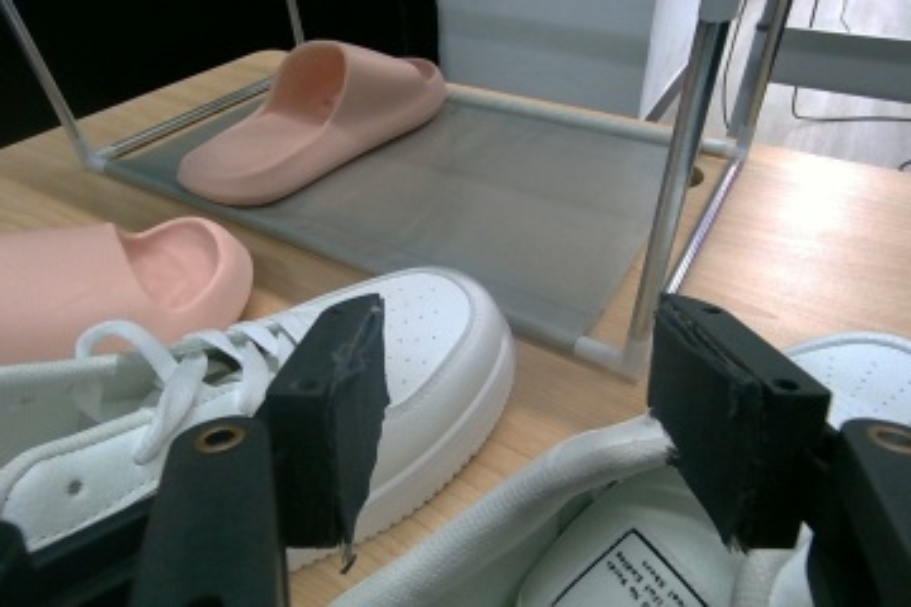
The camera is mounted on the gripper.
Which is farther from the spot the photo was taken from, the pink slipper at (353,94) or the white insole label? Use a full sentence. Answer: Between the pink slipper at (353,94) and the white insole label, the more distant from the lens is the pink slipper.
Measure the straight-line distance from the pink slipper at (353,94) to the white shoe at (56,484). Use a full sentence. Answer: In the real scene, the pink slipper at (353,94) and the white shoe at (56,484) are separated by 35.9 centimeters, point to point.
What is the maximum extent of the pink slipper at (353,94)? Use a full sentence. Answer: The object referred to as the pink slipper at (353,94) is roughly 21.2 centimeters long.
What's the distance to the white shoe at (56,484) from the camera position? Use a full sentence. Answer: The white shoe at (56,484) sits 12.9 centimeters from the camera.
